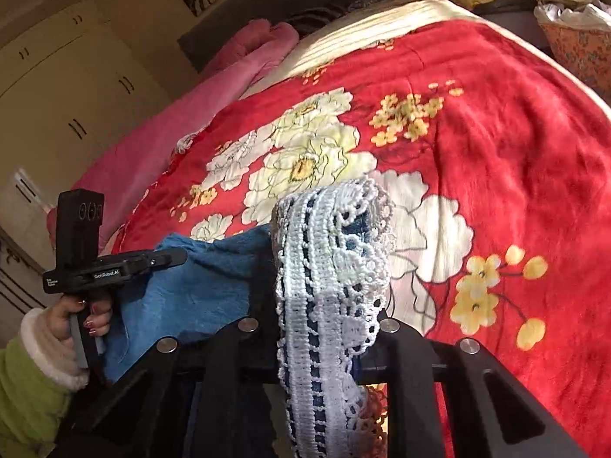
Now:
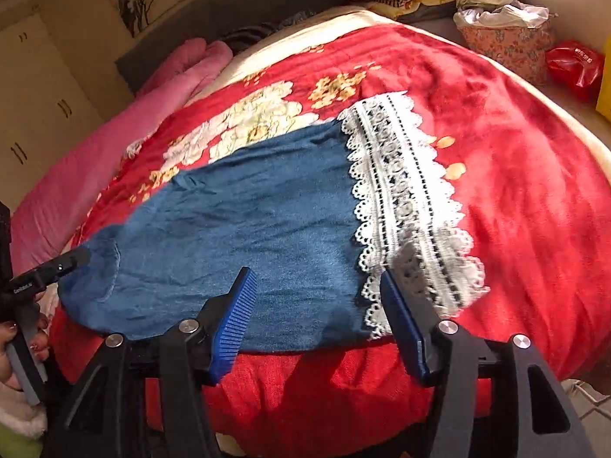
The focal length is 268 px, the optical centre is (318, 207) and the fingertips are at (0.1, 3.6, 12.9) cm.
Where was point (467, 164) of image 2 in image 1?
[553, 322]
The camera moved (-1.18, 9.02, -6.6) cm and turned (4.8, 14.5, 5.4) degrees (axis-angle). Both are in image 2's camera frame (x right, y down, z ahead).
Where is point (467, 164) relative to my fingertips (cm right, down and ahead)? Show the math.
Same point in image 1: (553, 322)
Lens distortion: too large to triangulate
Estimated depth ~ 17.8 cm
Right of the camera ~ 11.3 cm
Down from the camera ~ -3.2 cm
Offset = (right, down, depth) - fingertips = (11.3, -3.2, 17.8) - (0.1, 3.6, 12.9) = (11.2, -6.8, 4.9) cm
Would the fingertips close on that exact spot? no
